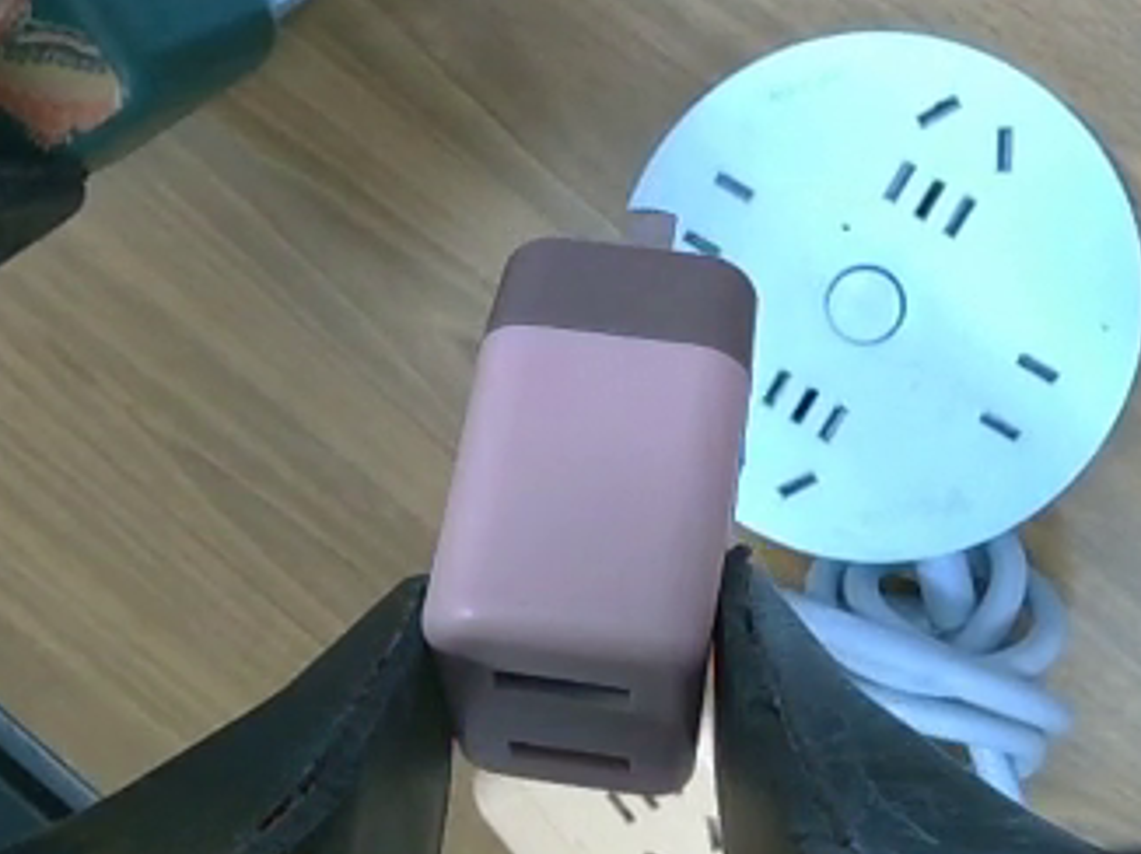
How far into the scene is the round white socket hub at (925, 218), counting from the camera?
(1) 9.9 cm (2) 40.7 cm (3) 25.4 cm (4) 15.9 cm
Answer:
3
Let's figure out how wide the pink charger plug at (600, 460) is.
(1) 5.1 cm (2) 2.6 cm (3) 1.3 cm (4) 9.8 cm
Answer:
2
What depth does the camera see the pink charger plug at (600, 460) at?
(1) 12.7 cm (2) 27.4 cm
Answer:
1
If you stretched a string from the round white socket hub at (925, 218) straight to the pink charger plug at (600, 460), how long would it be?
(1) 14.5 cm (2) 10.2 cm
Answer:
1
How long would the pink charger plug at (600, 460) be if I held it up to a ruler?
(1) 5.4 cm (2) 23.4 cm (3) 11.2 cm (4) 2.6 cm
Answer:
1
